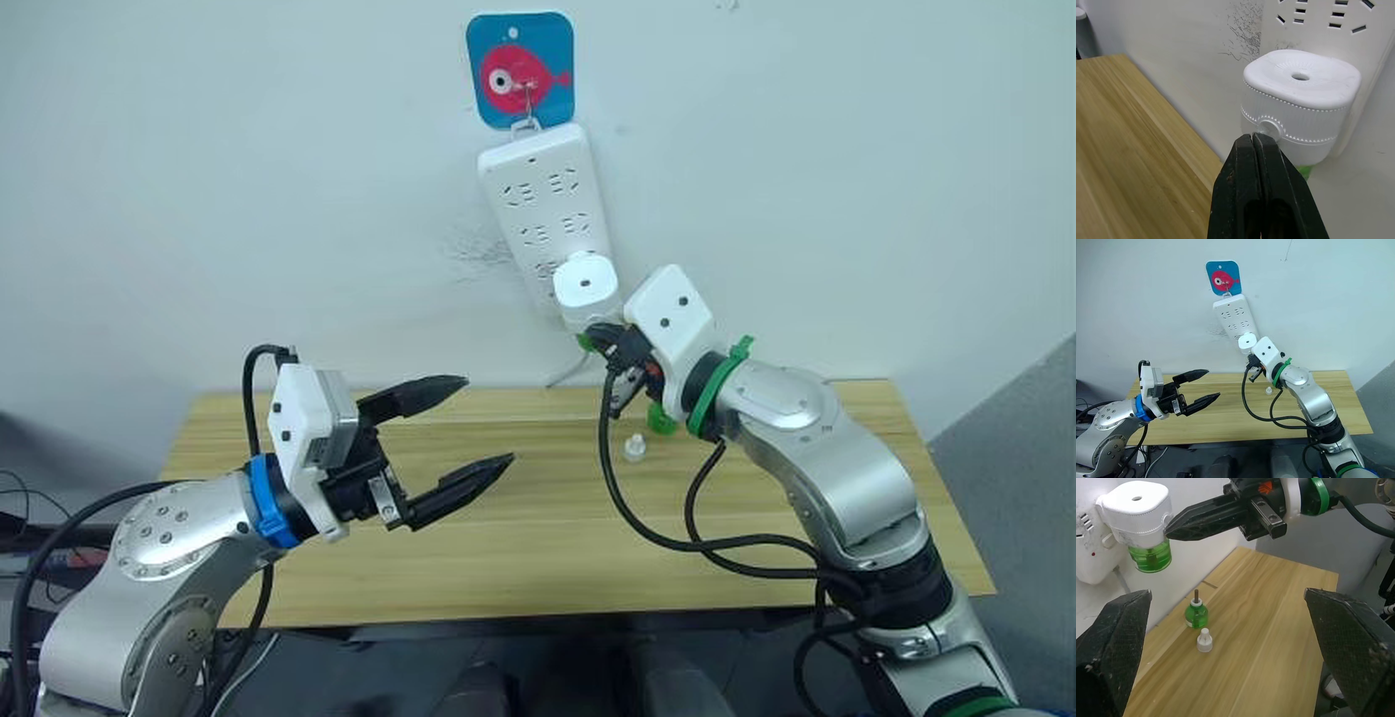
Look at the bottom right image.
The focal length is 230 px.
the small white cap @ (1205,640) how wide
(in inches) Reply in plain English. The real width of the small white cap @ (1205,640) is roughly 1.0 in.
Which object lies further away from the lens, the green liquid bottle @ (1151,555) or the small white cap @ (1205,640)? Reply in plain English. From the camera's viewpoint, the farther of the green liquid bottle @ (1151,555) and the small white cap @ (1205,640) is the small white cap.
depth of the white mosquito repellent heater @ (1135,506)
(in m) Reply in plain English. In this image, the depth of the white mosquito repellent heater @ (1135,506) is roughly 0.197 m.
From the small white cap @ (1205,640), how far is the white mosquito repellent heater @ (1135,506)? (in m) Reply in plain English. The Euclidean distance from the small white cap @ (1205,640) to the white mosquito repellent heater @ (1135,506) measures 0.255 m.
